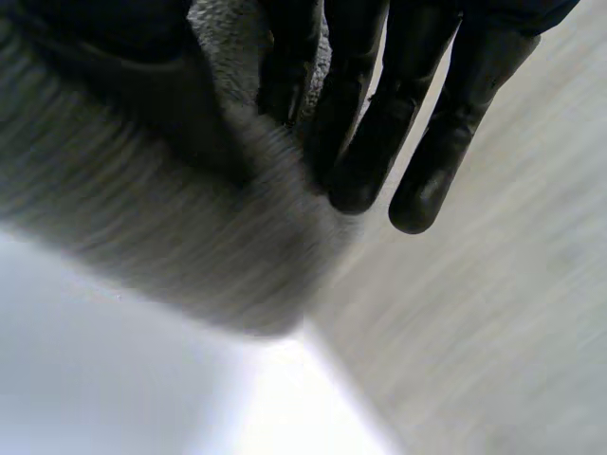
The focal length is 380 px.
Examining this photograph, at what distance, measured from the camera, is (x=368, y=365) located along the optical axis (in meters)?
0.610

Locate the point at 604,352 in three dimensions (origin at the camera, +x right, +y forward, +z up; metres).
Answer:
(0.372, 0.452, -0.156)

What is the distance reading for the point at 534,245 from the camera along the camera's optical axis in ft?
1.645

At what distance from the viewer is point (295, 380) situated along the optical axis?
56.3cm

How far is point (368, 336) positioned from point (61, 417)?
43.0cm

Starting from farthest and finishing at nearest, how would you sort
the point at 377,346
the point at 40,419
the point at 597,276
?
the point at 377,346 > the point at 597,276 > the point at 40,419

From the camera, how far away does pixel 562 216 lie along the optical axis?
48.8 centimetres

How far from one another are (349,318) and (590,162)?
40.9 cm

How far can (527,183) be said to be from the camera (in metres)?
0.512

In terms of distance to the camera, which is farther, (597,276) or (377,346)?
(377,346)

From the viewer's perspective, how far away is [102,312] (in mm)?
436

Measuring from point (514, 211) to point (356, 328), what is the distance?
0.302 m

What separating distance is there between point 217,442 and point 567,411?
43.1cm

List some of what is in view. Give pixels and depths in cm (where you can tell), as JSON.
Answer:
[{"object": "white table", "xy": [96, 380], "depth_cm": 38.1}, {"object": "towel", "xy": [143, 218]}]

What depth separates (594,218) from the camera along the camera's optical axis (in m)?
0.470

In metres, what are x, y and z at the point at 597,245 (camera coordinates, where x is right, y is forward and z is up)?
(0.373, 0.465, -0.027)

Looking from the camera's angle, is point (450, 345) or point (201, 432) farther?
point (450, 345)

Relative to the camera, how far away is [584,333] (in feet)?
1.521
